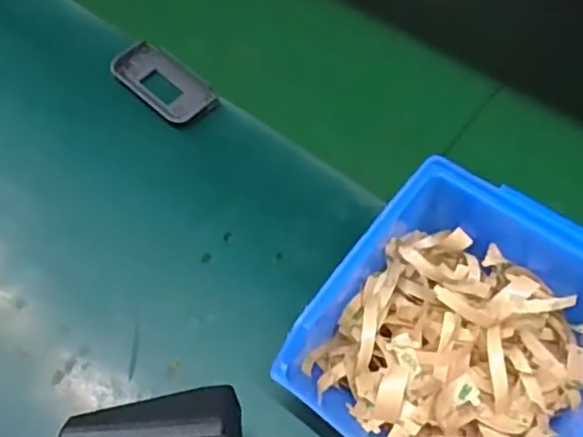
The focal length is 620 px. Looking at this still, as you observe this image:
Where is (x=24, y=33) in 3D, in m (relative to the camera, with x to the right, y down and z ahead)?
(-0.189, -0.132, 0.427)

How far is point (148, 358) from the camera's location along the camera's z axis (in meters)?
0.322

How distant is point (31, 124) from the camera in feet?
1.299

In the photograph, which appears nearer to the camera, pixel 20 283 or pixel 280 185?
pixel 20 283

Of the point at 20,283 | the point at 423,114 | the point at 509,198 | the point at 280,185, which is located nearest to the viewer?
the point at 509,198

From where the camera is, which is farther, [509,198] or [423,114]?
[423,114]

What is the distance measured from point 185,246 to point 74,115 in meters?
0.125

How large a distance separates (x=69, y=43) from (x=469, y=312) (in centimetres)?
31.3

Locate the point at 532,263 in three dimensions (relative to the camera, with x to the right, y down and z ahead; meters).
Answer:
(0.121, 0.023, 0.328)

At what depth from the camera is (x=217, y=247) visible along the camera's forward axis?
354 mm

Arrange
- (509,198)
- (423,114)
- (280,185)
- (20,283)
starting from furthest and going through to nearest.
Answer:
(423,114) > (280,185) > (20,283) > (509,198)

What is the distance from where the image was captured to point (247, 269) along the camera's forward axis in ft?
1.142

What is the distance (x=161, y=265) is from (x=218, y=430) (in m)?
0.135

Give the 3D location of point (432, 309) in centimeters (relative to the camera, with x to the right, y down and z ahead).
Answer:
(6.7, 4.3, 30.6)

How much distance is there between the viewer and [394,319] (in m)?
0.308

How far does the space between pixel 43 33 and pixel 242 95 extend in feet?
0.495

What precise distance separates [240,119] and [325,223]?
0.294 feet

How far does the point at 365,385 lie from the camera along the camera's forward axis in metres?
0.288

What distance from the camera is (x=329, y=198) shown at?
1.236 feet

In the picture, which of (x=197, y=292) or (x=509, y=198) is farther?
(x=197, y=292)

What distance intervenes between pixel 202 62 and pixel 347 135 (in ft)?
0.364

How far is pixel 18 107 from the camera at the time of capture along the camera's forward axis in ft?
1.316

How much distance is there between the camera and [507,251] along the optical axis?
0.326 meters
